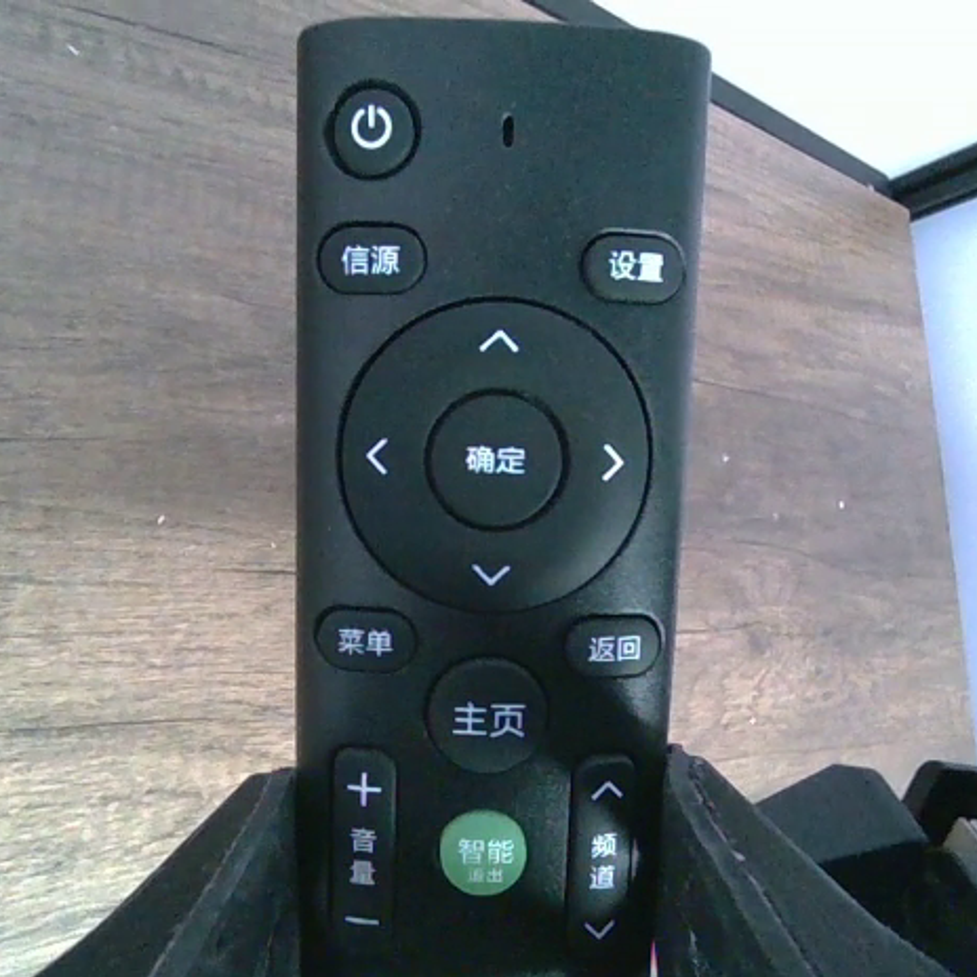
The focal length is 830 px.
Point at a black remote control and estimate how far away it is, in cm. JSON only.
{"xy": [500, 173], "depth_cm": 7.4}
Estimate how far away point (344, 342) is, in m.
0.08
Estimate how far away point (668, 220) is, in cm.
7.6
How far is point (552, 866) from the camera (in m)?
0.07
